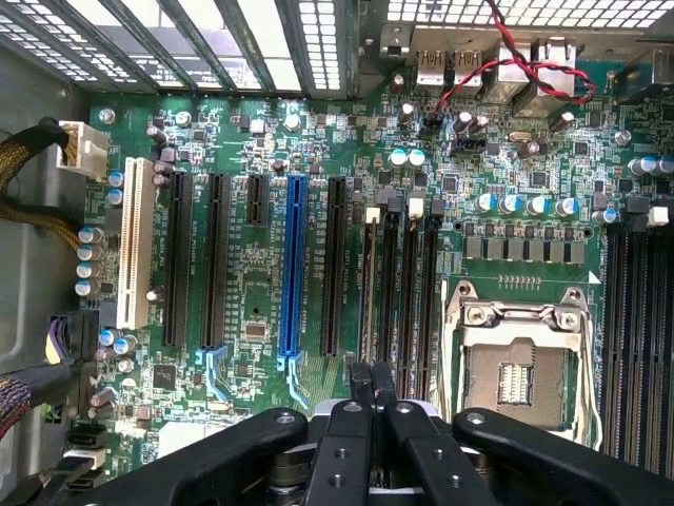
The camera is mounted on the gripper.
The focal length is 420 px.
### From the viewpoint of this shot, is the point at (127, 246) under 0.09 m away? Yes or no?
No

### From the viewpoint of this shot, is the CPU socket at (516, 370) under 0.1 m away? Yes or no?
No

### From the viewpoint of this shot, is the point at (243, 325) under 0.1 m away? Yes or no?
No

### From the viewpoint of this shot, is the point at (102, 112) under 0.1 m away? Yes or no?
No

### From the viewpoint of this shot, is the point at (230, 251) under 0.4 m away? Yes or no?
Yes

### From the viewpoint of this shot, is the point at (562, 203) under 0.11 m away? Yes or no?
No

